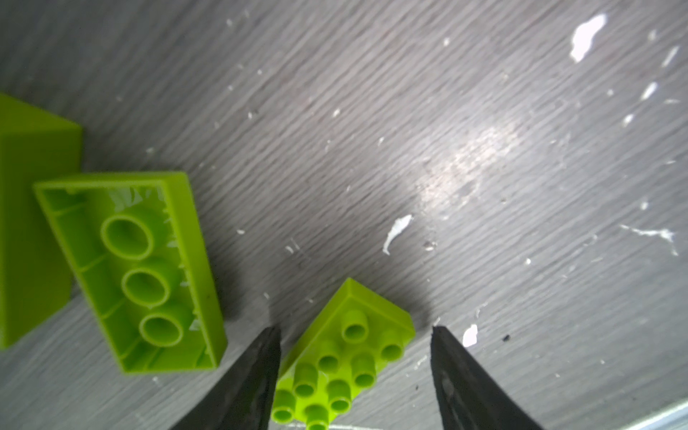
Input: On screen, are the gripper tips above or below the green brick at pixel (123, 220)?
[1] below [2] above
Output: 1
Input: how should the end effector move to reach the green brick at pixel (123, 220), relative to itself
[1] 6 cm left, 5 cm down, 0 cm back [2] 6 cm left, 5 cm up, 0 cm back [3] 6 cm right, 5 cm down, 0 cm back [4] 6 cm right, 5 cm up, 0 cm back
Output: 2
